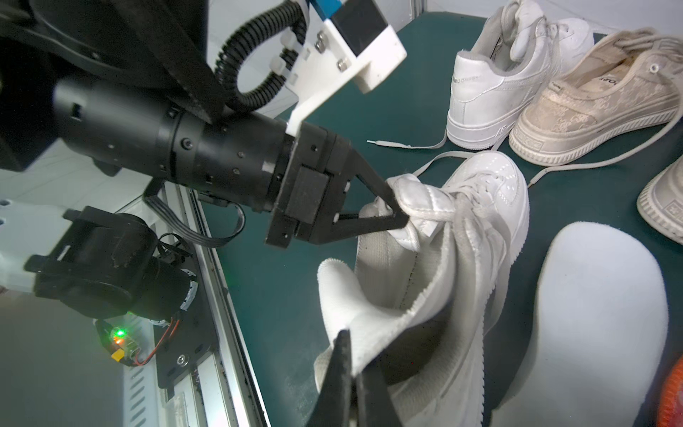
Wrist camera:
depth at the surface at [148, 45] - 0.091 m.
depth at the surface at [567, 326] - 0.199 m.
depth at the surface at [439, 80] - 0.475 m.
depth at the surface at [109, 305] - 0.226 m.
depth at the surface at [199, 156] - 0.127 m.
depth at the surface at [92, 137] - 0.113 m.
